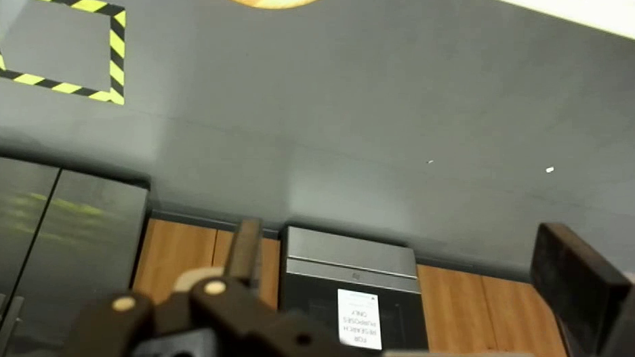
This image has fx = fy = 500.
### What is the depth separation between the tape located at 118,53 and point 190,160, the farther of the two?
roughly 45 centimeters

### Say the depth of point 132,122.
roughly 210 centimeters

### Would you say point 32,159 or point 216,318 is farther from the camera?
point 32,159

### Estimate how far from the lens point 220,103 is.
roughly 203 centimeters

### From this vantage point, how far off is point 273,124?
roughly 211 centimeters

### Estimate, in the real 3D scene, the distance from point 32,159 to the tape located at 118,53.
roughly 82 centimeters

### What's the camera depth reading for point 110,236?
roughly 218 centimeters

